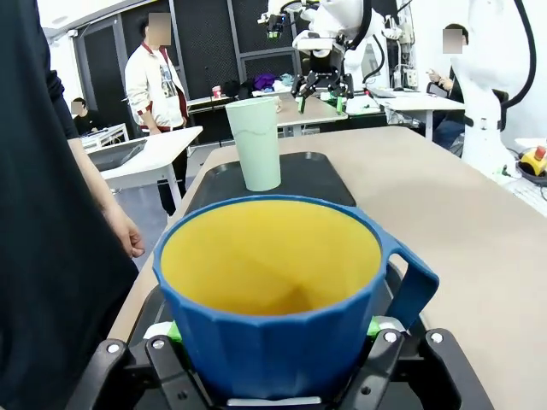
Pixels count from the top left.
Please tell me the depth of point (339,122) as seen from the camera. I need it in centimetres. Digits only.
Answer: 181.6
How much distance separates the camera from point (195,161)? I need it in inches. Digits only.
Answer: 162.4
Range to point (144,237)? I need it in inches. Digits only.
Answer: 88.4
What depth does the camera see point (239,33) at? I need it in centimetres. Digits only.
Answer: 404.8
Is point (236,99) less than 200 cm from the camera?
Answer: No.
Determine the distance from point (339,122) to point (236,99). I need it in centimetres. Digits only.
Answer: 237.0
